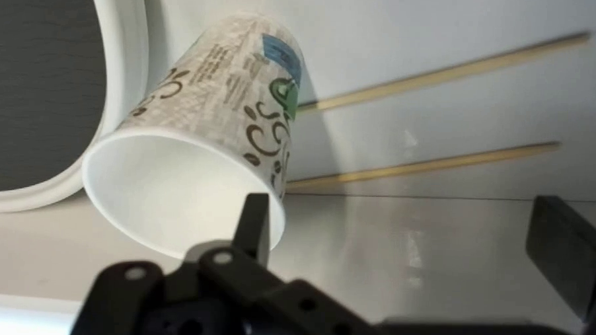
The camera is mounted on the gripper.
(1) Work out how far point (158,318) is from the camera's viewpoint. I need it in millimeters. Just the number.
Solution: 107
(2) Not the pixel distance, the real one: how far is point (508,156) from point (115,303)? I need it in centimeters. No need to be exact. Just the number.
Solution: 27
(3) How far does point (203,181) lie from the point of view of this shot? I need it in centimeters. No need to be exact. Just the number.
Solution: 25
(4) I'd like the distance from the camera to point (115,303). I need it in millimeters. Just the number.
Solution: 98
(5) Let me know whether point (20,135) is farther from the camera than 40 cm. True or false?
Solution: False
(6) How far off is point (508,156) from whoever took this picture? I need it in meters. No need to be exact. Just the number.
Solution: 0.30
